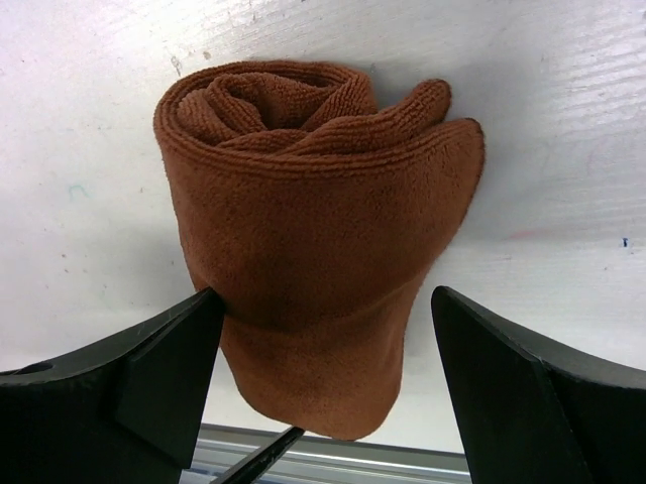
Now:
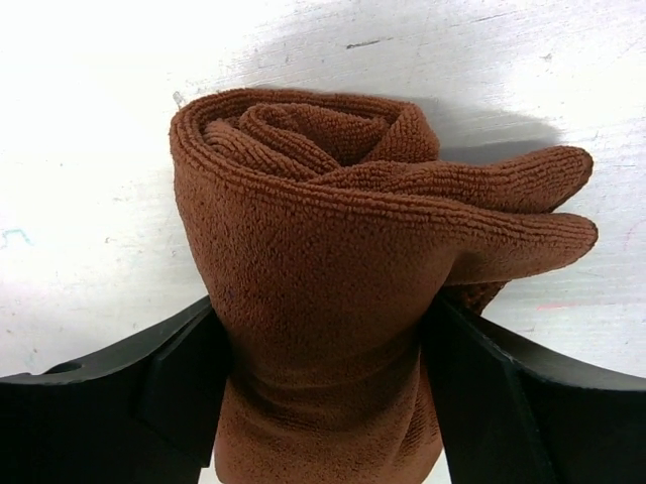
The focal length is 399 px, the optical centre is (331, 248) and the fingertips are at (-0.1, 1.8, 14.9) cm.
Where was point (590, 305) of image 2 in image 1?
[563, 231]
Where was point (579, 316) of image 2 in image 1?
[554, 242]
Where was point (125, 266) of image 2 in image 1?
[158, 212]
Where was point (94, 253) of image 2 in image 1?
[134, 202]
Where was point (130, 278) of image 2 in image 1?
[163, 222]
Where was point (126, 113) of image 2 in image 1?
[139, 80]
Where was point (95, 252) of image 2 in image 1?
[134, 201]
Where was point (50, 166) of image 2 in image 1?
[92, 131]
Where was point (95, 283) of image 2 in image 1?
[139, 228]
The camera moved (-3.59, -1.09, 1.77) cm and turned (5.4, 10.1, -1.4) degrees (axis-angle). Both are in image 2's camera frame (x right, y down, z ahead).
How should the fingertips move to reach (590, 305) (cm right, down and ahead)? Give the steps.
Same point in image 1: (563, 231)
Lens distortion: small
Corrected for the turn = (563, 231) rotated by (-5.4, -10.1, 1.4) degrees = (477, 273)
Shift in x = 477 − 590 = -113 px
Pixels from centre = 477 − 331 = 146 px
Depth = (focal length × move right − pixels from centre × move ahead) / shift = (399 × (-3.59) − 146 × 1.77) / (-113) = (-1432.41 − 258.42) / (-113) = -1690.83 / (-113) = 15.0 cm
Right of the camera ≈ 9.9 cm
Down from the camera ≈ 2.2 cm
From the fingertips = (right, down, depth) − fingertips = (9.9, 2.2, 15.0) − (-0.1, 1.8, 14.9) = (10.0, 0.4, 0.1) cm
Between the fingers? no
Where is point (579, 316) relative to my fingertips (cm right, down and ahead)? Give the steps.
Same point in image 1: (554, 242)
Lens distortion: small
Corrected for the turn = (554, 242) rotated by (-5.4, -10.1, 1.4) degrees = (469, 283)
Shift in x = 469 − 579 = -110 px
Pixels from centre = 469 − 331 = 138 px
Depth = (focal length × move right − pixels from centre × move ahead) / shift = (399 × (-3.59) − 138 × 1.77) / (-110) = (-1432.41 − 244.26) / (-110) = -1676.67 / (-110) = 15.2 cm
Right of the camera ≈ 9.6 cm
Down from the camera ≈ 2.6 cm
From the fingertips = (right, down, depth) − fingertips = (9.6, 2.6, 15.2) − (-0.1, 1.8, 14.9) = (9.7, 0.8, 0.3) cm
Between the fingers? no
